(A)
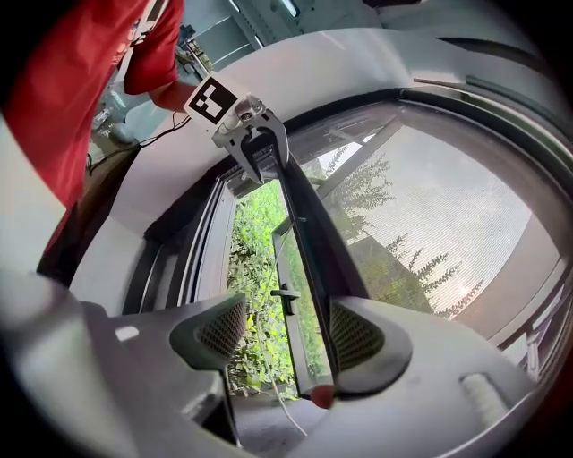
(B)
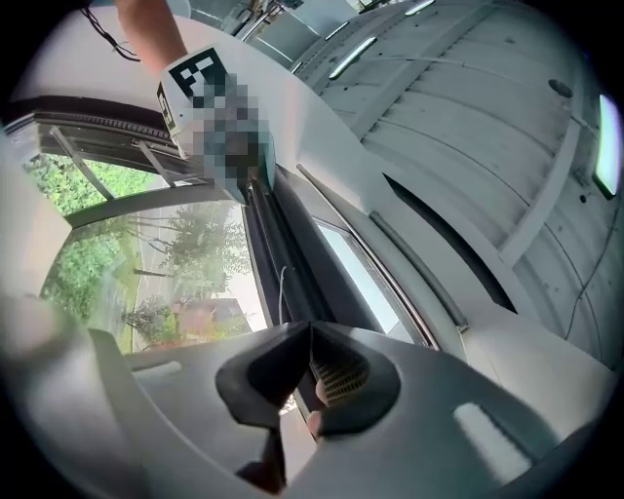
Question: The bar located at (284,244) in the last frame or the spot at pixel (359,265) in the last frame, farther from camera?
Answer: spot at pixel (359,265) in the last frame

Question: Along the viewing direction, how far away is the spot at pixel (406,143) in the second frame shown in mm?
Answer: 1021

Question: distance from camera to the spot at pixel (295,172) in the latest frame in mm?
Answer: 469

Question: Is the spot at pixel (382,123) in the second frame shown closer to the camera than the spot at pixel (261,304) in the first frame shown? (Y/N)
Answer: N

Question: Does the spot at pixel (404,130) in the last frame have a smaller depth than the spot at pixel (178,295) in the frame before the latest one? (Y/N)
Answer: N

